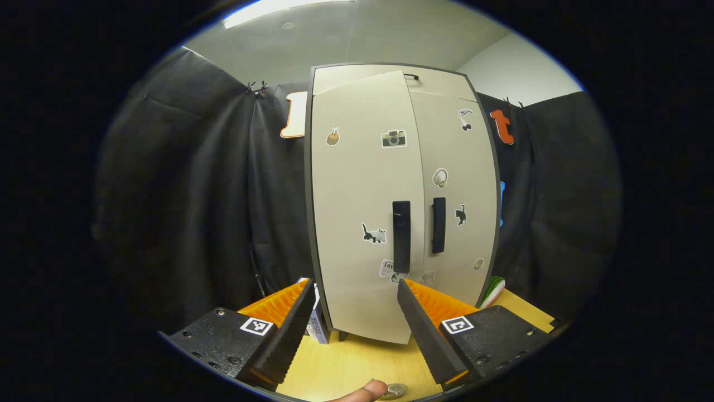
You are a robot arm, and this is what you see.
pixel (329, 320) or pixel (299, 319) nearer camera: pixel (299, 319)
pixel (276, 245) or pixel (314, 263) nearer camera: pixel (314, 263)
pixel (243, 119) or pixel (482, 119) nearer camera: pixel (482, 119)
